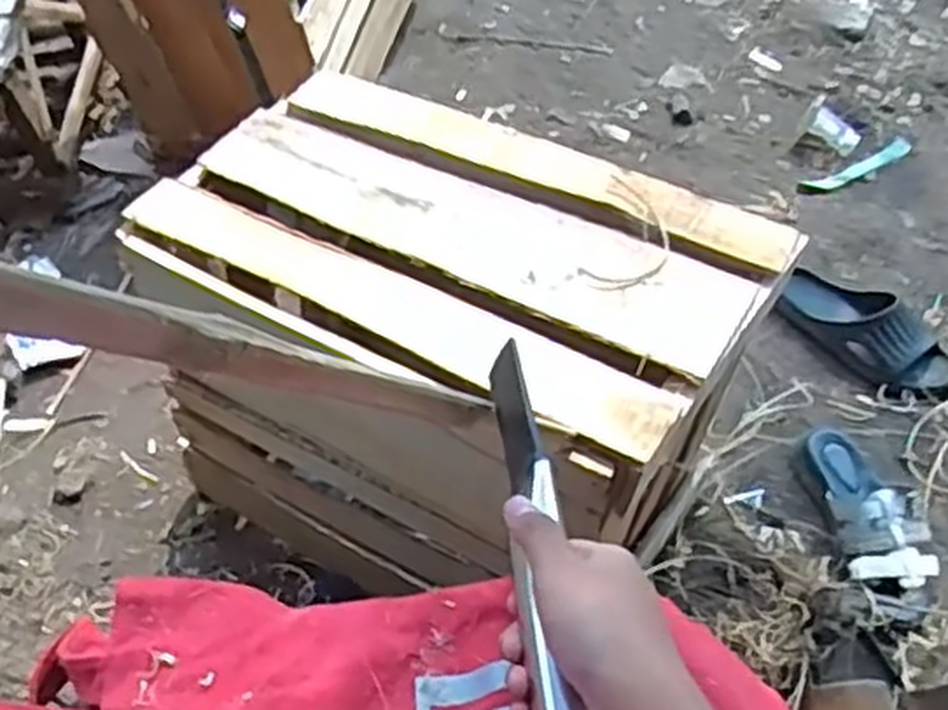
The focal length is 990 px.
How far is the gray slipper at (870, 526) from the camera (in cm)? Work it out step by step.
Edge pixels: (826, 429), (910, 624)
True size parallel to the image plane ≈ 25.0 cm
Size in pixels = √((910 - 826)² + (624 - 429)²) = 212 px
Distance from the camera = focal length × true size / size in pixels = 990 × 25.0 / 212 = 116.7 cm
